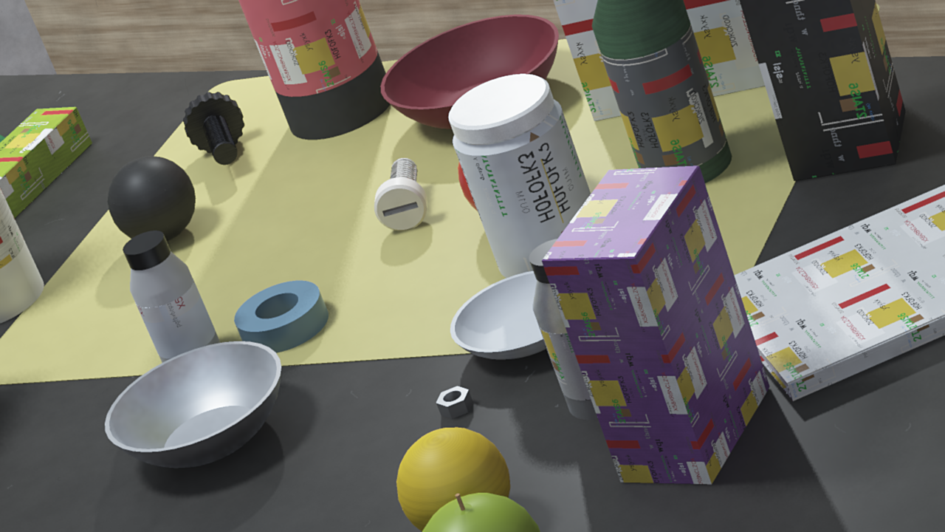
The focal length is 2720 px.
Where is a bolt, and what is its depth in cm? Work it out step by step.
Pixel: (401, 198)
Opposite edges: (376, 194), (425, 194)
Size in the image = 425 − 376 = 49 px
Real size ≈ 3.6 cm
Distance from the camera = focal length × real size / size in the image = 2720 × 3.6 / 49 = 199.8 cm
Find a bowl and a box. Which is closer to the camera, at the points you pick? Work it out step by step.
Bowl: pixel (196, 405), depth ≈ 182.8 cm
Box: pixel (658, 324), depth ≈ 151.7 cm
Comparison: 151.7 < 182.8
Closer to the camera: box
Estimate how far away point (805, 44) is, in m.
1.786
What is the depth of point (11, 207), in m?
2.204
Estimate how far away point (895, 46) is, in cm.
233.6
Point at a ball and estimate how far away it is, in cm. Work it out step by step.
Pixel: (448, 472)
Opposite edges: (398, 492), (499, 452)
Size in the image = √((499 − 398)² + (492 − 452)²) = 109 px
Real size ≈ 6.3 cm
Distance from the camera = focal length × real size / size in the image = 2720 × 6.3 / 109 = 157.2 cm
